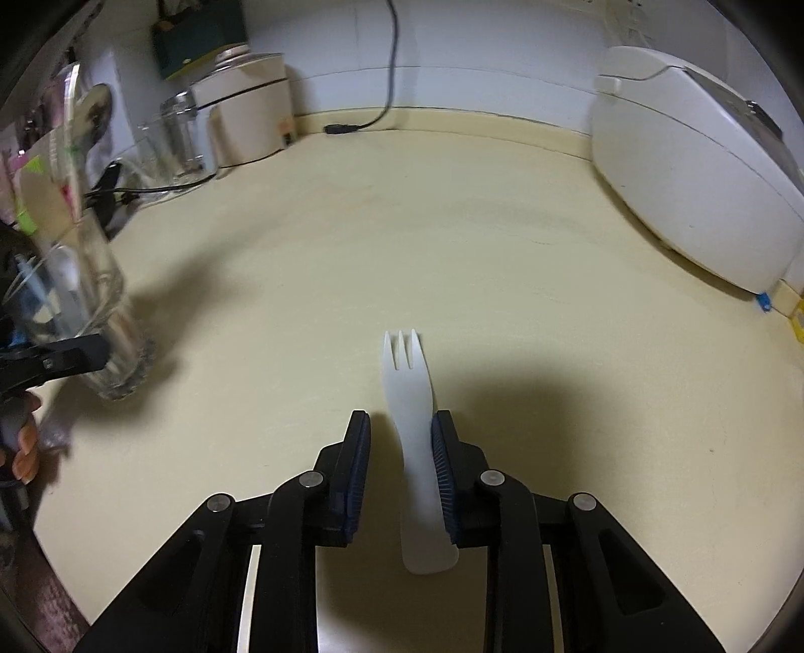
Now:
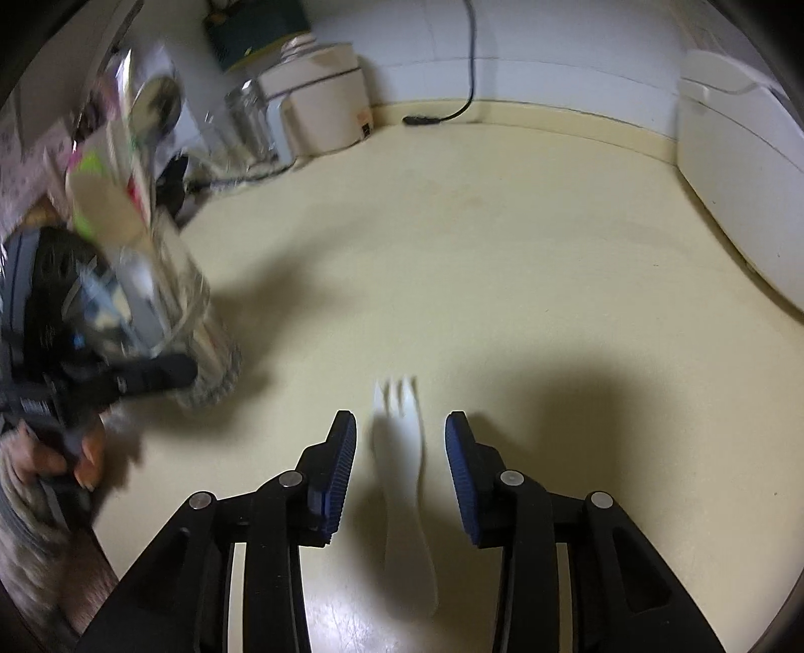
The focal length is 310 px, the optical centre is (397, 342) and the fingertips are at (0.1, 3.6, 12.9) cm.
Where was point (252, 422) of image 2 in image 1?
[161, 407]
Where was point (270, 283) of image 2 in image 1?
[182, 281]
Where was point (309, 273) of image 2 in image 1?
[219, 271]
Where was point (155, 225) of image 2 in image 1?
[82, 221]
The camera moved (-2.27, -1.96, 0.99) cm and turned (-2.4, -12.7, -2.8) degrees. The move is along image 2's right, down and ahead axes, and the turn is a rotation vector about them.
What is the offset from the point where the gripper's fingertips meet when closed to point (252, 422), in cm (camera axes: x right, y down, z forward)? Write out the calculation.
Match in image 1: (161, 407)
Lens distortion: large, but it mostly cancels out here
Without the rotation = (161, 407) rotated by (2.4, 12.7, 2.8) degrees = (254, 378)
Disparity in y = 378 - 422 = -44 px
Pixels from centre = 378 - 342 = 36 px
Depth = (focal length * move down - pixels from centre * move ahead) / disparity = (310 * (-1.96) - 36 * 0.99) / (-44) = (-607.6 - 35.64) / (-44) = -643.24 / (-44) = 14.6 cm
Right of the camera ≈ -7.6 cm
Down from the camera ≈ 4.2 cm
Offset = (right, down, depth) - fingertips = (-7.6, 4.2, 14.6) - (0.1, 3.6, 12.9) = (-7.7, 0.6, 1.7) cm
If I closed now, would that point be between the fingertips? no
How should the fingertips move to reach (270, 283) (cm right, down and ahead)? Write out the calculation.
Match in image 1: (182, 281)
Lens distortion: too large to triangulate
Estimated depth ≈ 23.1 cm
Right of the camera ≈ -10.2 cm
Down from the camera ≈ -4.8 cm
Offset = (right, down, depth) - fingertips = (-10.2, -4.8, 23.1) - (0.1, 3.6, 12.9) = (-10.3, -8.4, 10.2) cm
If I closed now, would that point be between the fingertips? no
